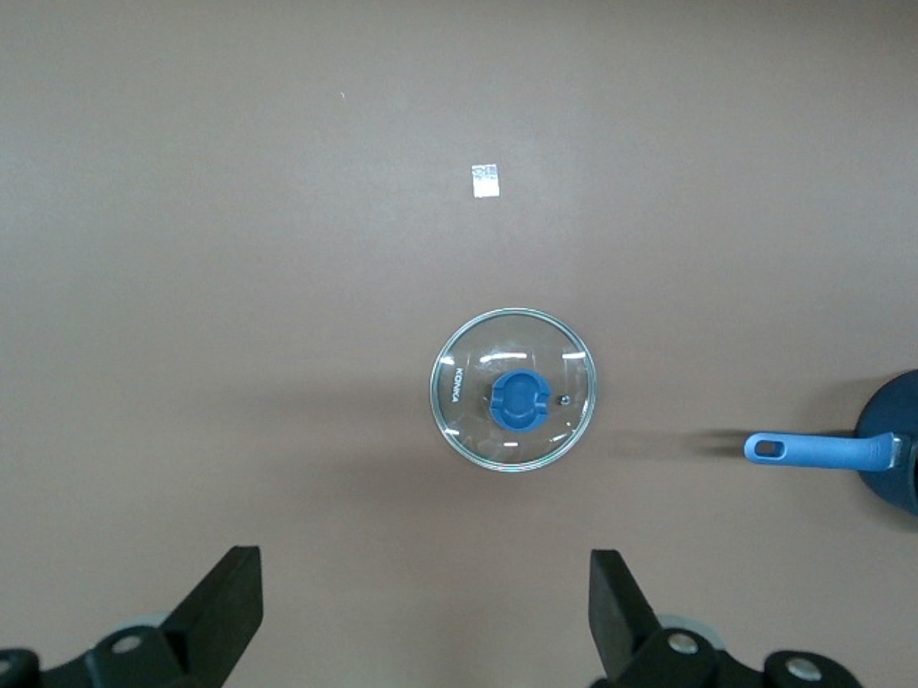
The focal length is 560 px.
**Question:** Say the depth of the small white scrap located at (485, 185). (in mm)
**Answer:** 549 mm

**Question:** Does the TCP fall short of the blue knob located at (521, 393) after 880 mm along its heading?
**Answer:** no

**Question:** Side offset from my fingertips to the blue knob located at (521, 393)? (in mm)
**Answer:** 65 mm to the right

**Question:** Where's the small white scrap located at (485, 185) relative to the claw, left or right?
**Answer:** right

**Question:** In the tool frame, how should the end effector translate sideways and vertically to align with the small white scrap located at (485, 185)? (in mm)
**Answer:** 31 mm to the right / 190 mm up

